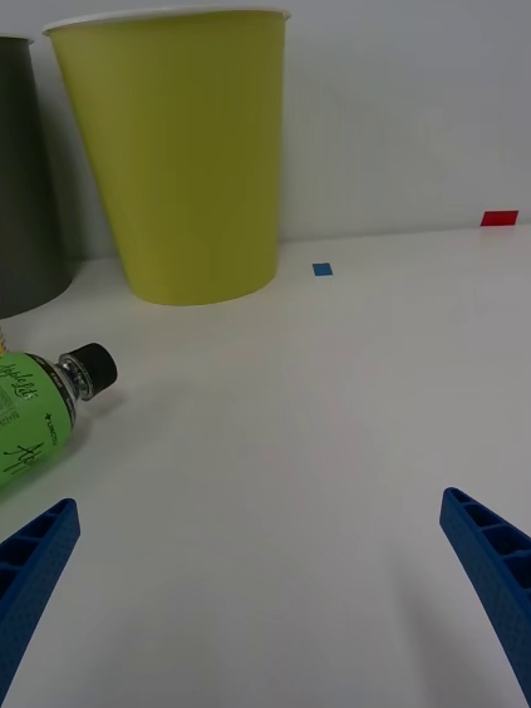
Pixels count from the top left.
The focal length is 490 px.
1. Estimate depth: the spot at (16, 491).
It's 26.4 centimetres away.
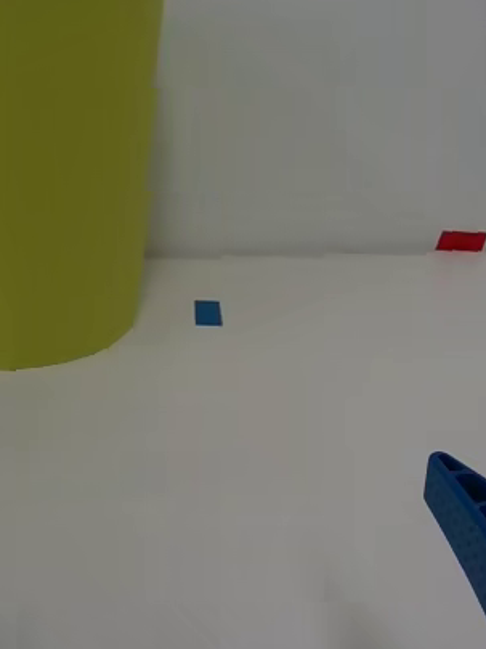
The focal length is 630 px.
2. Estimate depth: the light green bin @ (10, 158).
It's 30.7 centimetres away.
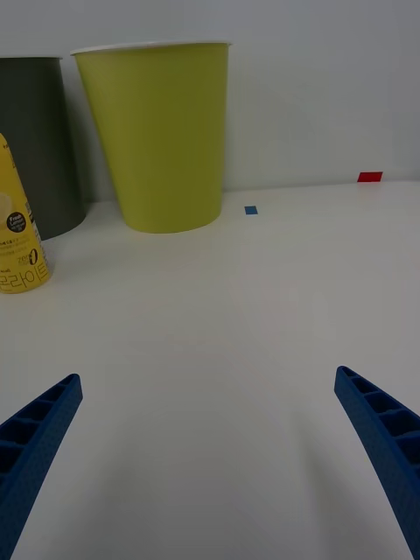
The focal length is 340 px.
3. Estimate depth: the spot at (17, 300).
It's 37.0 centimetres away.
